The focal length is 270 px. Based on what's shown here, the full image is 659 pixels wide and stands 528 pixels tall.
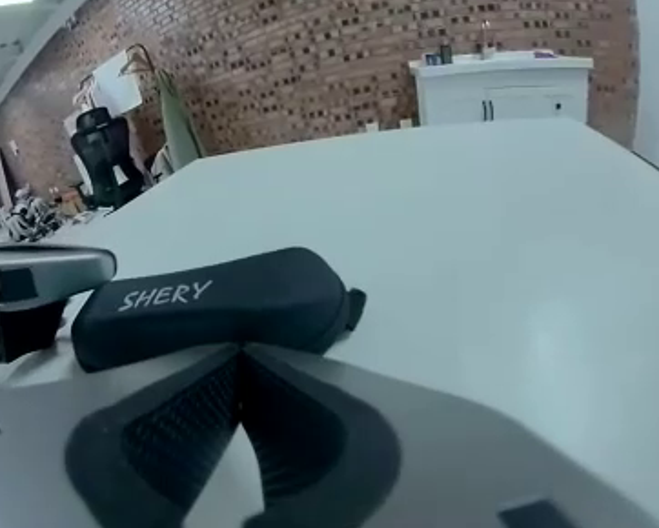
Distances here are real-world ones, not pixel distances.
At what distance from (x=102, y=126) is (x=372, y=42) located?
2.057 m

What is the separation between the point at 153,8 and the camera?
137.2 centimetres

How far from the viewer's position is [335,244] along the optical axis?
9.97 inches

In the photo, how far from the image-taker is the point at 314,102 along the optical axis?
72.88 inches

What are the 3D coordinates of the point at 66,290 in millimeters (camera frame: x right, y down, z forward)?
(-156, 24, 120)

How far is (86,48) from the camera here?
1.571 metres

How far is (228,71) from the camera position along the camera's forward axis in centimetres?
174.6

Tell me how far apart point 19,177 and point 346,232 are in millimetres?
7329

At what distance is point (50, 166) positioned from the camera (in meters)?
2.821

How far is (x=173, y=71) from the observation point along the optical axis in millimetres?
1759

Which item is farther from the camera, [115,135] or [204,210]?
[115,135]

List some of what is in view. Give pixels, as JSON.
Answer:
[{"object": "case", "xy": [206, 295]}]

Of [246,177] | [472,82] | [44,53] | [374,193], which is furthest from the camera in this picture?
[44,53]

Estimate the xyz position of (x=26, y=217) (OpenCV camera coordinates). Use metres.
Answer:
(-4.441, -0.496, 2.461)

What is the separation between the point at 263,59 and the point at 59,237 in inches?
123.42

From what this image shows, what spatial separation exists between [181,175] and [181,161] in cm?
162.2

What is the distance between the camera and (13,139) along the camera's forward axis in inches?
101.05

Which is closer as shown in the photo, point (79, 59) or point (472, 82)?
point (472, 82)
